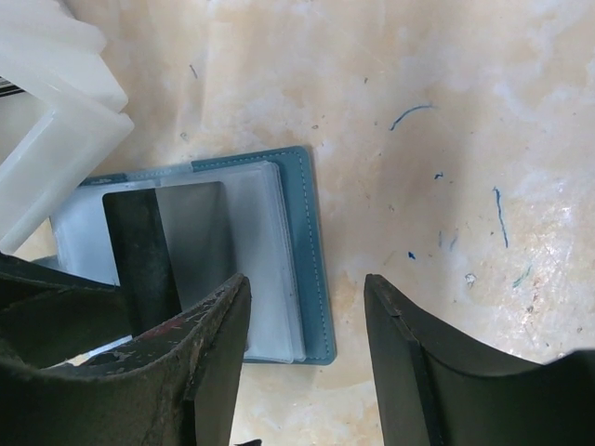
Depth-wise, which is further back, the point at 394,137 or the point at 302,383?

the point at 302,383

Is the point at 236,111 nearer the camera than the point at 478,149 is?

nope

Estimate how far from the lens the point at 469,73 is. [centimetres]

approximately 15.1 centimeters

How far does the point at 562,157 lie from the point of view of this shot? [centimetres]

approximately 14.4 centimeters

